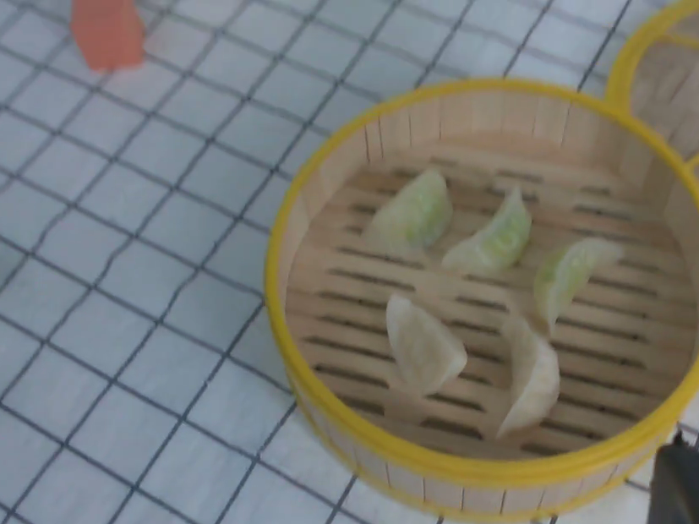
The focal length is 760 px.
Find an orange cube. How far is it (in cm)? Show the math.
Pixel: (108, 34)
Edges: (72, 36), (144, 36)
Span in the image = 144 - 72 = 72 px
Actual span ~ 4.7 cm
Depth = focal length * actual span / span in the image = 760 * 4.7 / 72 = 49.6 cm
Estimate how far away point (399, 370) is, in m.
0.382
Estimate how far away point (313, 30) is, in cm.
56.1
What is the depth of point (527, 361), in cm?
37.1
